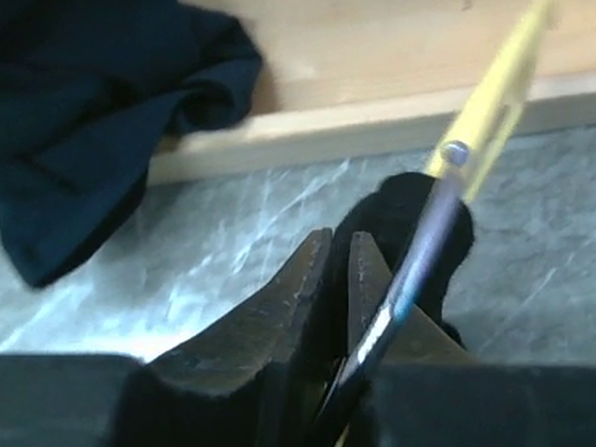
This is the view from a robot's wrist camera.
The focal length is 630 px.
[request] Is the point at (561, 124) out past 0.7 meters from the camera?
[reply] no
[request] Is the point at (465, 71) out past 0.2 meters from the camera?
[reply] yes
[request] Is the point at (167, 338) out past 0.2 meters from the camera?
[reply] yes
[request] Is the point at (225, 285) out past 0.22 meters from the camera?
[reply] yes
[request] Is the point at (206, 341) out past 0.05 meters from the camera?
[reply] yes
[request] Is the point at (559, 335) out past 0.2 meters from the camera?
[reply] yes
